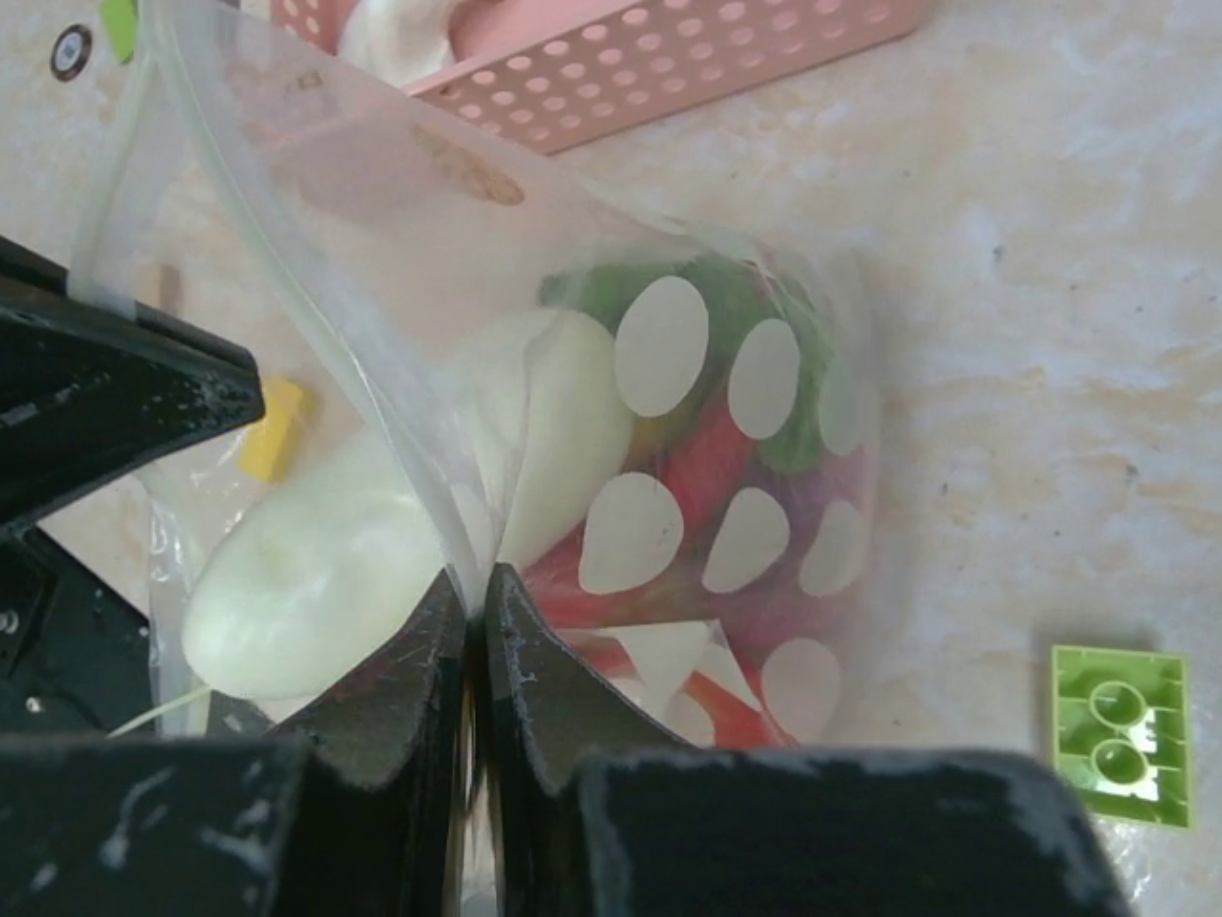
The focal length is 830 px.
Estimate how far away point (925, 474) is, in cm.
28.4
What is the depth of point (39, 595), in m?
0.48
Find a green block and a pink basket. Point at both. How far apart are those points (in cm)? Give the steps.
Green block: at (1121, 725), depth: about 23.3 cm
Pink basket: at (575, 67), depth: about 30.3 cm
Offset in the image plane: about 26.6 cm
Depth offset = 30.3 - 23.3 = 7.0 cm
Distance = sqrt(offset in the image plane^2 + depth offset^2) = sqrt(26.6^2 + 7.0^2) = 27.5 cm
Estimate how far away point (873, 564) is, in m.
0.29
